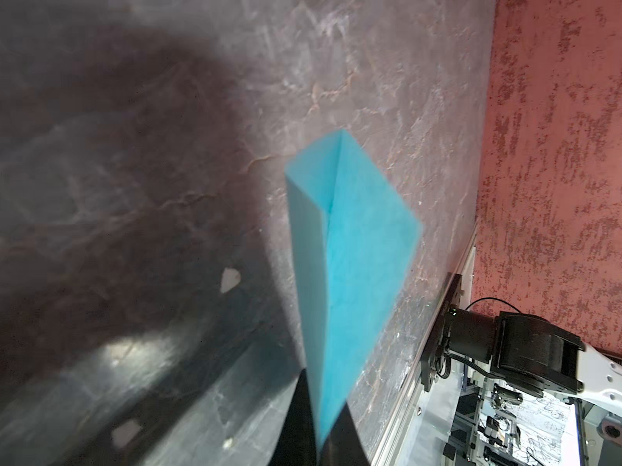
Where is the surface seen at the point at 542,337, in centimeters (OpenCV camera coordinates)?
(28.8, 12.1, 31.7)

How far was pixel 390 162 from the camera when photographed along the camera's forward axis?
0.192 meters

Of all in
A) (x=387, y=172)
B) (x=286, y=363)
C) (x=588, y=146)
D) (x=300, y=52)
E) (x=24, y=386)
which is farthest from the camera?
(x=588, y=146)

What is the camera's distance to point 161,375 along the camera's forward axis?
8.2 cm

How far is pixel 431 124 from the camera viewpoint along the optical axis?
0.255 metres

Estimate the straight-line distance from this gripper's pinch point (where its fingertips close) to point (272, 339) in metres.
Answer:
0.031

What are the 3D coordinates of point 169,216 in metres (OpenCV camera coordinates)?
(-0.041, -0.005, 0.077)

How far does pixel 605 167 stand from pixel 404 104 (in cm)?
52.5

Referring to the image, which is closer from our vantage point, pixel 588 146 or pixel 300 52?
pixel 300 52

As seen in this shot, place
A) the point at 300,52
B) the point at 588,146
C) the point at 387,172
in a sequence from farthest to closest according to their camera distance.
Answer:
the point at 588,146, the point at 387,172, the point at 300,52

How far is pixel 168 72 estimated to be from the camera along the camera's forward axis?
0.072m

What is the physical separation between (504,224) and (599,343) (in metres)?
0.326

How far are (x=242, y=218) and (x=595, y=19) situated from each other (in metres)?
0.637

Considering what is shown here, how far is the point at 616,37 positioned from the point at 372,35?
0.531 metres

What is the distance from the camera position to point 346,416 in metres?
0.071

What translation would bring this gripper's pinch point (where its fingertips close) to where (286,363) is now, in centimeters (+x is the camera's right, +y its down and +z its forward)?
(-1.5, 1.0, 3.3)

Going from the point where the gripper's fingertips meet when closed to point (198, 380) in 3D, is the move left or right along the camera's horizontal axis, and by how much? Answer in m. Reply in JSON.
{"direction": "left", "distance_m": 0.042}

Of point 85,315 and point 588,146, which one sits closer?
point 85,315

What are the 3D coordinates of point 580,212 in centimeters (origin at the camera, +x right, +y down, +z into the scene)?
(53.1, -3.9, 49.9)

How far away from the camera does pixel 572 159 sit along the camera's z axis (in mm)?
475

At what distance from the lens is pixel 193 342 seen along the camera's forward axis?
88 mm

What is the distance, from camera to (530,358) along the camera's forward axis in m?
0.310

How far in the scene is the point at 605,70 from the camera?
40.9cm

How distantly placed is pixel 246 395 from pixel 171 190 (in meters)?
0.084

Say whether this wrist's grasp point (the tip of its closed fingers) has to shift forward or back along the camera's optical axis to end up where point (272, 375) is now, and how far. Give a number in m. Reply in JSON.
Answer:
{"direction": "forward", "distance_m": 0.026}

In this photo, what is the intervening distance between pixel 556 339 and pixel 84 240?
45.5 centimetres
